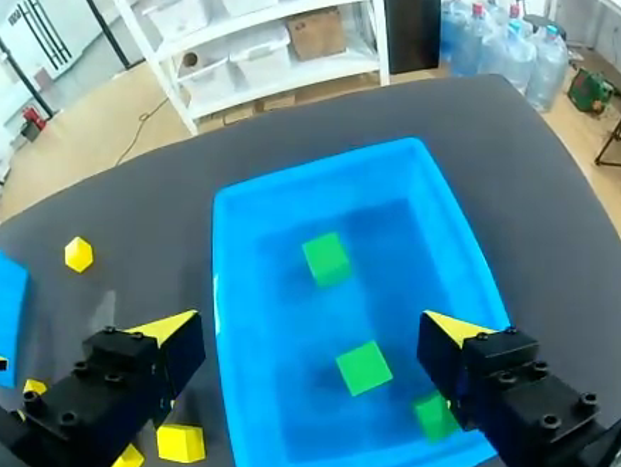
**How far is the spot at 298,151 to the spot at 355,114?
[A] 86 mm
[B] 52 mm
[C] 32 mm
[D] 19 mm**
A

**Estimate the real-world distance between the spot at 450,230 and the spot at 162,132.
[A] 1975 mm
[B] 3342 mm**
A

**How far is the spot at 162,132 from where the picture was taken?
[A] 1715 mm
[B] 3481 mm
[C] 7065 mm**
A

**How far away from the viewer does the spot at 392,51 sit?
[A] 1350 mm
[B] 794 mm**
A

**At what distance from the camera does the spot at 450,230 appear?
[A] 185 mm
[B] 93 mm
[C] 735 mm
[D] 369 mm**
A

